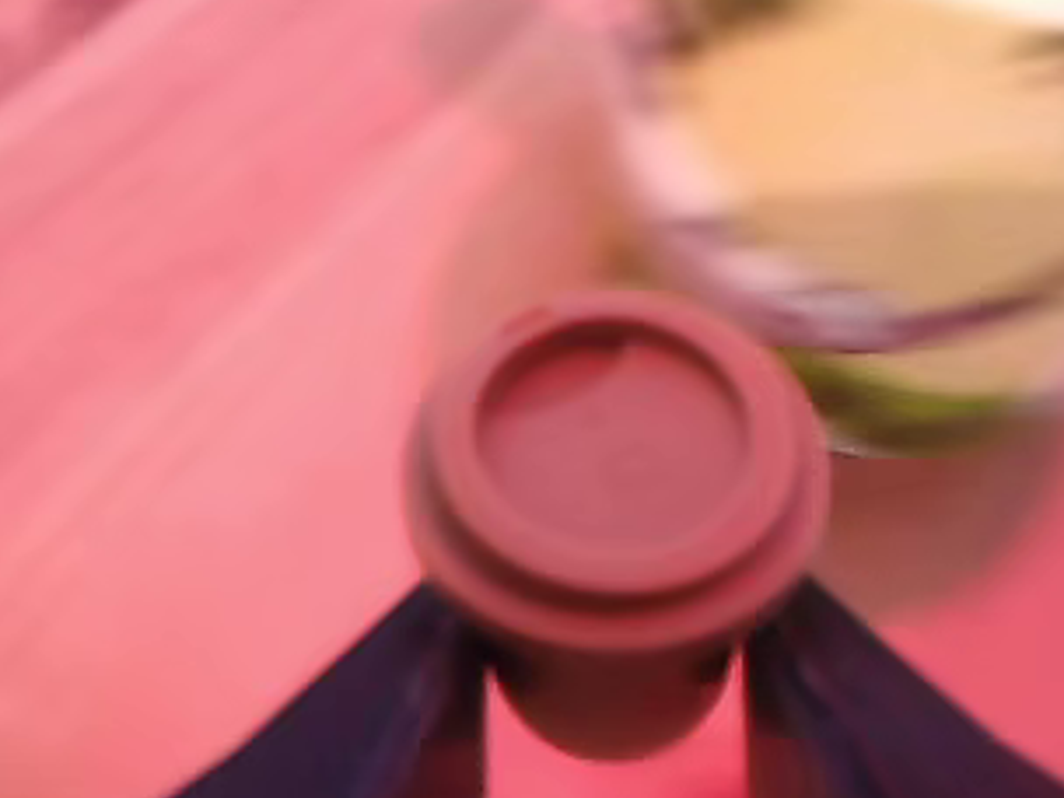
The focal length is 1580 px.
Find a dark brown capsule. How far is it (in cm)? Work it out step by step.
Position in the image: (617, 488)
Edge pixels: (488, 631), (768, 351)
Size in the image = √((768 − 488)² + (631 − 351)²) = 396 px
Real size ≈ 2.6 cm
Depth = focal length × real size / size in the image = 1580 × 2.6 / 396 = 10.4 cm
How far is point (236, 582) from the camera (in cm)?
17.8
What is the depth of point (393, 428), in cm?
19.2
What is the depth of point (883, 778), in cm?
8.9
